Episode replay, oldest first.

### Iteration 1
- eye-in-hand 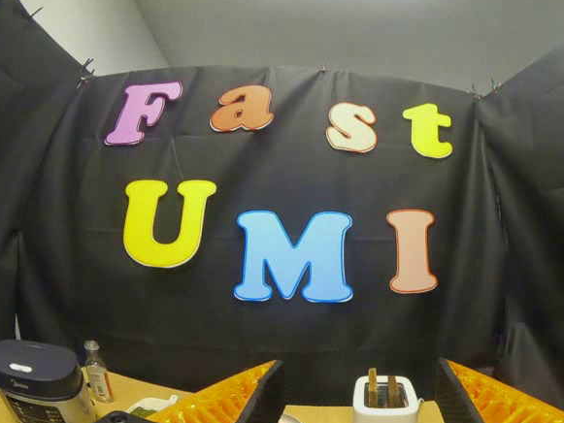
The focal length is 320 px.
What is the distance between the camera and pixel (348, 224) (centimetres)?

about 103.8 cm

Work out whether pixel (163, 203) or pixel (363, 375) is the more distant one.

pixel (163, 203)

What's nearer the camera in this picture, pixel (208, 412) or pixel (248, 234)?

pixel (208, 412)


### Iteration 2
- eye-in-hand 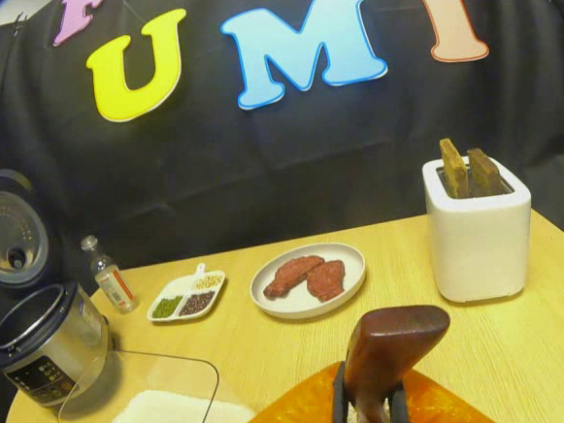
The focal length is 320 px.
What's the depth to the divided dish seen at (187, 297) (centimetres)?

about 60.7 cm

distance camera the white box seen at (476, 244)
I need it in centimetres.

about 30.8 cm

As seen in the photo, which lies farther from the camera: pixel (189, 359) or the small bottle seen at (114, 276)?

the small bottle seen at (114, 276)

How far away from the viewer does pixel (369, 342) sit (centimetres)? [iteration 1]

about 91.4 cm

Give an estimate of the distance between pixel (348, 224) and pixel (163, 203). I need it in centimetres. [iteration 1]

about 65.7 cm

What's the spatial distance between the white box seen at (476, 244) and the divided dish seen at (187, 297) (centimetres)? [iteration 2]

about 54.0 cm

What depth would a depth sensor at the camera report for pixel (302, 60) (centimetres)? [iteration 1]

about 277.7 cm

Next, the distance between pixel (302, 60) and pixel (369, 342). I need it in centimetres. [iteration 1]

about 287.6 cm

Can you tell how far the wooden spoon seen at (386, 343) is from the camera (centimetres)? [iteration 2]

about 7.9 cm

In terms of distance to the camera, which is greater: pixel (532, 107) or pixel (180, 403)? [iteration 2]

pixel (532, 107)

